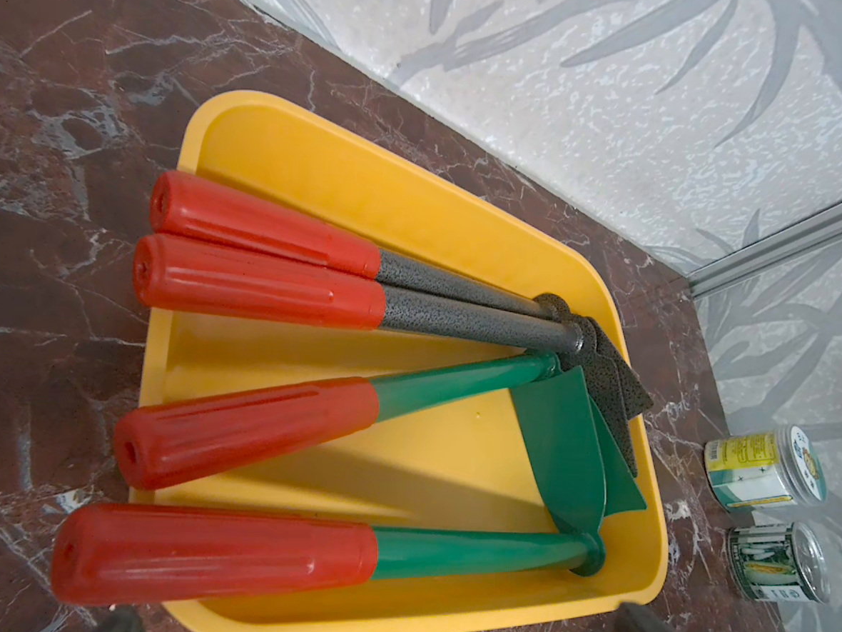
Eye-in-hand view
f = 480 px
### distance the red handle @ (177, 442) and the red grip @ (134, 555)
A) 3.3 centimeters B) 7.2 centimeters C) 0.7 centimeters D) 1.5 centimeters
A

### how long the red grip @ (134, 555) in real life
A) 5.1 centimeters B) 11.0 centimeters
B

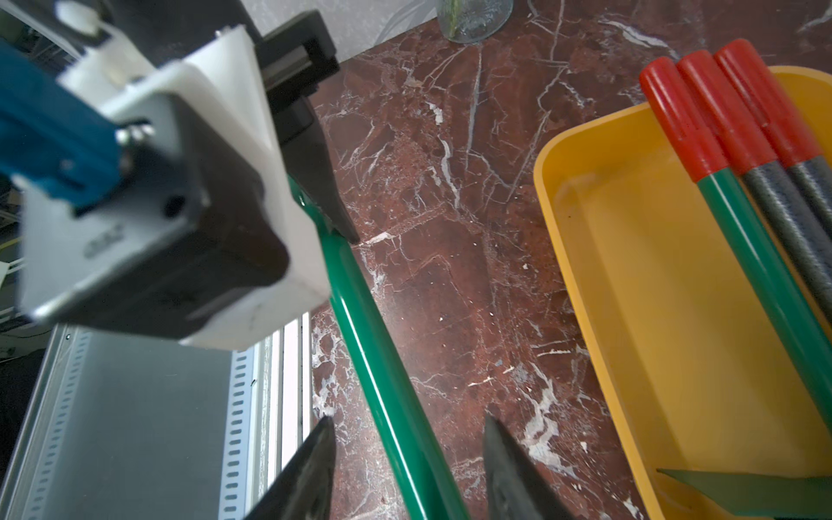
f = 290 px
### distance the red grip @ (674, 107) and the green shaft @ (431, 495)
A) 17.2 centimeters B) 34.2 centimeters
B

